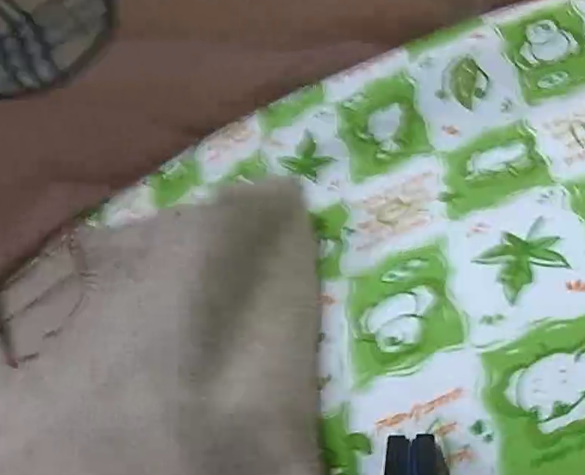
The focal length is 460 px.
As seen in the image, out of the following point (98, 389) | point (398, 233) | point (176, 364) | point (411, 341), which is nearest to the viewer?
point (411, 341)

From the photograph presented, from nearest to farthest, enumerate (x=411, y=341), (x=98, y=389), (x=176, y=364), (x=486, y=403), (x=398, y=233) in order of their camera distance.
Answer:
1. (x=486, y=403)
2. (x=411, y=341)
3. (x=398, y=233)
4. (x=176, y=364)
5. (x=98, y=389)

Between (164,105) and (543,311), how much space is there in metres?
0.223

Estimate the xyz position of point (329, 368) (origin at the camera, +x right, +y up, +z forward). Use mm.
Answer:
(12, -43, 148)

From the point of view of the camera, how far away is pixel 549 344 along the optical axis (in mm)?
103

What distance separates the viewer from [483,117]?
177mm

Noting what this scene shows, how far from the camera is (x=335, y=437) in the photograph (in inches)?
5.20

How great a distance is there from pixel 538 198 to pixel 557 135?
37mm

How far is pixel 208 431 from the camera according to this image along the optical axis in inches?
6.24

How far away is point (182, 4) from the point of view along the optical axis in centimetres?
21.2

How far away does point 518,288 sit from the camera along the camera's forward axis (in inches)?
4.67

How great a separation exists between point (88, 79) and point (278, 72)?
0.109 meters

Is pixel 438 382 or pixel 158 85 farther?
pixel 158 85

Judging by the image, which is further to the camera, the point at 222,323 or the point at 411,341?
the point at 222,323

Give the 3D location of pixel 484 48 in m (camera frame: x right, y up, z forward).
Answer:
(0.078, 0.088, 0.181)

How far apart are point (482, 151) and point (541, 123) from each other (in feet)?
0.090

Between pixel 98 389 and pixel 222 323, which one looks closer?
pixel 222 323

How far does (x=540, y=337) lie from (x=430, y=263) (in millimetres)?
47

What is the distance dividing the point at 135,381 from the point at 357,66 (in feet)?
0.611

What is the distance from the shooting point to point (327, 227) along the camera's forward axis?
19.6cm

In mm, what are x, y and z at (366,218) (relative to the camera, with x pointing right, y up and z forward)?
(29, 8, 183)

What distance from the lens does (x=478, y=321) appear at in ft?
0.395

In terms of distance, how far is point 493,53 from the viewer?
0.179 m
